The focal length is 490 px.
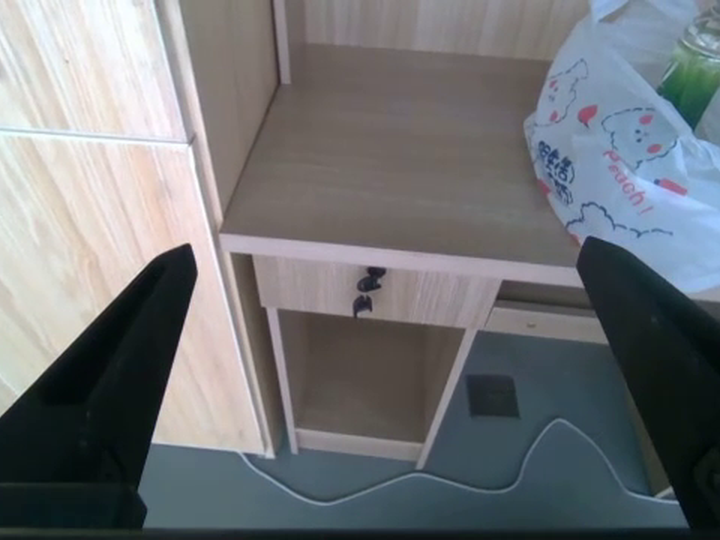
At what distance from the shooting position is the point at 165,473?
1052 millimetres

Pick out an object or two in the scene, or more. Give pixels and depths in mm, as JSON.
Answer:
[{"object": "open cubby", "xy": [362, 374], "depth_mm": 1078}]

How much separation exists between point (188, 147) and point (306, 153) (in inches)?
7.30

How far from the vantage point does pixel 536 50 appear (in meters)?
0.792

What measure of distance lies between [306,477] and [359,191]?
720mm

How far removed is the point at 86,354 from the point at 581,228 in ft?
1.710

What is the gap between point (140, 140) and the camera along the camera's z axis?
0.470 m

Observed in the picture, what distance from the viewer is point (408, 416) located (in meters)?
1.023

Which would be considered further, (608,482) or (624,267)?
(608,482)

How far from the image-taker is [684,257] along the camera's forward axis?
47.4cm

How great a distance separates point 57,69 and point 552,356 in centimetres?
116.1

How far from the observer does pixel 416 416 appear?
3.353 feet

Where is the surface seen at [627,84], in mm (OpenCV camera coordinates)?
(256, -177, 491)

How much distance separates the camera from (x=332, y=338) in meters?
1.124

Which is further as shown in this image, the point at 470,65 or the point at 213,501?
the point at 213,501

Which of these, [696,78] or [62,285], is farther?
[62,285]

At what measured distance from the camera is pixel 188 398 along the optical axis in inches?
34.90

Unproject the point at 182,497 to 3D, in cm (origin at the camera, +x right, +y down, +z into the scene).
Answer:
(-37.5, 48.2, 102.2)
